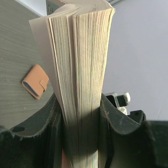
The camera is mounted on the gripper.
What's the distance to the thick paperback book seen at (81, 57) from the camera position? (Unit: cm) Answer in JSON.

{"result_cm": 8.8}

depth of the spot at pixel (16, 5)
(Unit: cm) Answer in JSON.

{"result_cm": 63.0}

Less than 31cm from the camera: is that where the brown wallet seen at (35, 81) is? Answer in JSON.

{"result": false}

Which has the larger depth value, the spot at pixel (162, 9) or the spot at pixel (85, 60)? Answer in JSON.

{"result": "spot at pixel (162, 9)"}

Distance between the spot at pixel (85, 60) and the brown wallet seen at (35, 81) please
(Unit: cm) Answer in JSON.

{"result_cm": 48.2}

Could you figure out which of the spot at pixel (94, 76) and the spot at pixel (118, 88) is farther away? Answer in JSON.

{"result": "spot at pixel (118, 88)"}

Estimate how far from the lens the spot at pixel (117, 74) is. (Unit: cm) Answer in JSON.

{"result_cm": 81.3}

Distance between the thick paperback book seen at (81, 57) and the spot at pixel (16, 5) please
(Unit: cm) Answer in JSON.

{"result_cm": 65.9}

